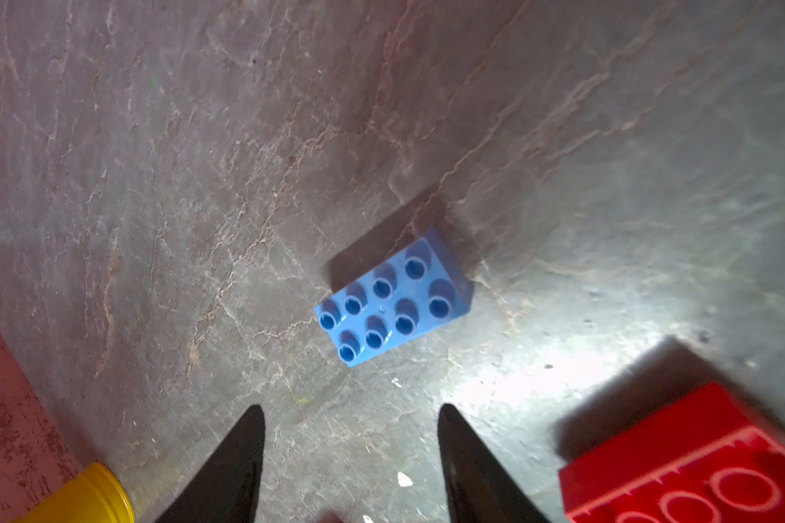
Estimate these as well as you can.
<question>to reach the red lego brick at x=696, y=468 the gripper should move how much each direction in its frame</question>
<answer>Right: 4 inches, down: 0 inches and back: 0 inches.</answer>
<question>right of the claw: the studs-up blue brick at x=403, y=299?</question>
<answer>Yes.</answer>
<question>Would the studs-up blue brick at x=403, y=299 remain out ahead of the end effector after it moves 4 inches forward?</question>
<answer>No.</answer>
